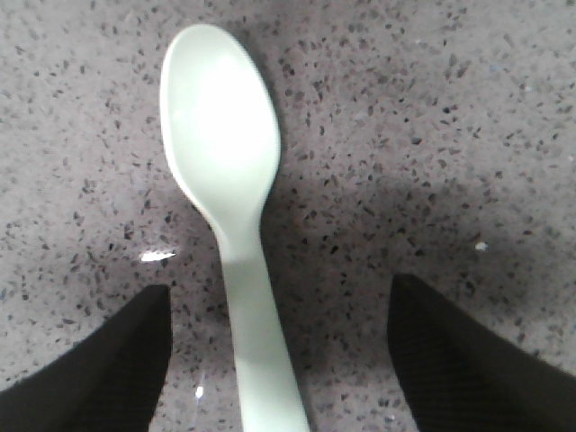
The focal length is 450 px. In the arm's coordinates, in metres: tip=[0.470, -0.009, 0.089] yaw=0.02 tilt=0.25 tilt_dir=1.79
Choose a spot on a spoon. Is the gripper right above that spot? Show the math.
Spoon: pixel (220, 135)
Going straight down, the gripper lands at: (281, 277)
Gap right in the picture ≈ -0.019 m
Gap up in the picture ≈ 0.046 m
Picture right, in the arm's axes = (cos(yaw), sin(yaw)) = (cos(0.02), sin(0.02)) = (1.000, 0.020)
Picture up, in the arm's axes = (-sin(yaw), cos(yaw)) = (-0.020, 1.000)
Move = gap right * picture right + gap up * picture up = -0.019 * (1.000, 0.020) + 0.046 * (-0.020, 1.000) = (-0.020, 0.046) m
Goal = tip + move = (0.470, -0.009) + (-0.020, 0.046) = (0.450, 0.037) m
Distance to move = sqrt((-0.020)^2 + 0.046^2) = 0.050 m
Lined up (within 0.02 m)? 0.050 >= 0.02, so no
